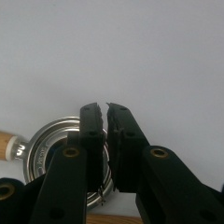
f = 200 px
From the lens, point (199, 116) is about 0.203 meters away.
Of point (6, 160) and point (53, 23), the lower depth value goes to point (6, 160).
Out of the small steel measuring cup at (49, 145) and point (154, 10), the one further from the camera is point (154, 10).
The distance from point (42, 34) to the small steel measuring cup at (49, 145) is 0.138 meters.
